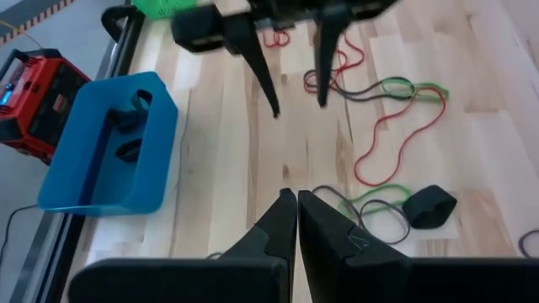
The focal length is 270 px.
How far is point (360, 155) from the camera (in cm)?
32.2
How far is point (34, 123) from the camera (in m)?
1.296
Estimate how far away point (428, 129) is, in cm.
31.8
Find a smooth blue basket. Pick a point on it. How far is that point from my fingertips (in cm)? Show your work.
Where the fingertips would meet: at (297, 201), depth ~ 11.0 cm
Smooth blue basket: at (96, 185), depth ~ 38.0 cm
Ahead = object depth - fingertip depth = 38.0 - 11.0 = 27.0 cm
Right of the fingertips ~ -25.6 cm
Down from the fingertips ~ 2.5 cm
Total distance = sqrt(ahead**2 + right**2 + down**2) = sqrt(27.0**2 + (-25.6)**2 + 2.5**2) = 37.3 cm
